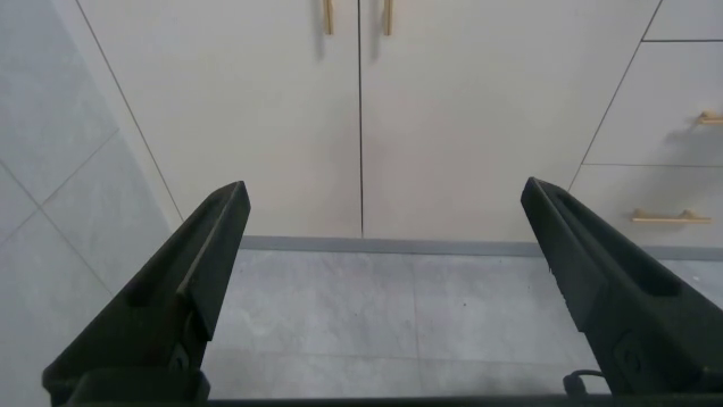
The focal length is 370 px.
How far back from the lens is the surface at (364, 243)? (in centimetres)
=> 95.9 centimetres
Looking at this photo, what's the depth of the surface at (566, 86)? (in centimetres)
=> 60.0 centimetres
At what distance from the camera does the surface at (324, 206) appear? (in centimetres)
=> 80.2 centimetres
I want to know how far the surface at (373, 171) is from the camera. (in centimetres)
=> 73.4 centimetres
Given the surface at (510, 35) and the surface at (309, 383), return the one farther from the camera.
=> The surface at (309, 383)
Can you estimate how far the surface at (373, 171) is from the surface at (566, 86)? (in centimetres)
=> 36.3 centimetres
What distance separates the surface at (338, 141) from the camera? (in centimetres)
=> 68.8 centimetres
